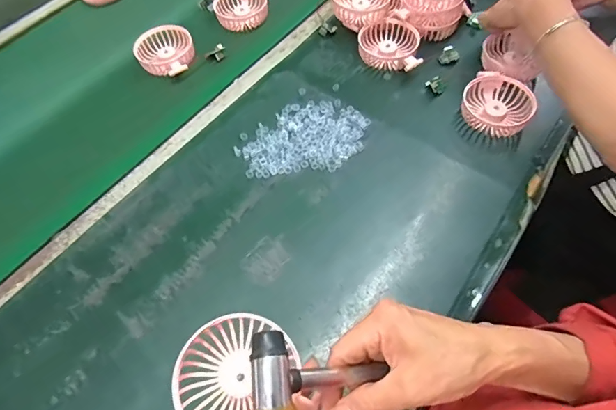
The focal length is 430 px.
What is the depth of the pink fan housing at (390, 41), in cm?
64.3
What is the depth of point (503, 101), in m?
0.552
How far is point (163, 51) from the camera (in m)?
0.643
